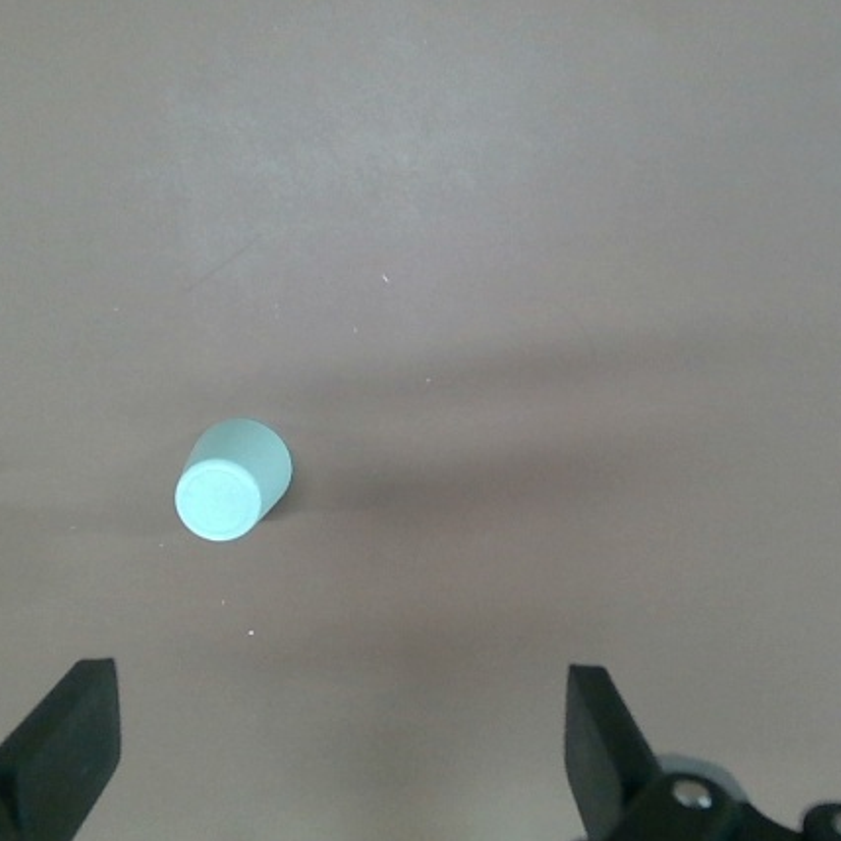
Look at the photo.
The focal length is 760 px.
Q1. L/R offset to the smooth light blue cup at (x=234, y=476) from the tips?
A1. left 93 mm

Q2. Determine the axial distance between the fingertips and the smooth light blue cup at (x=234, y=476).
A2. 328 mm

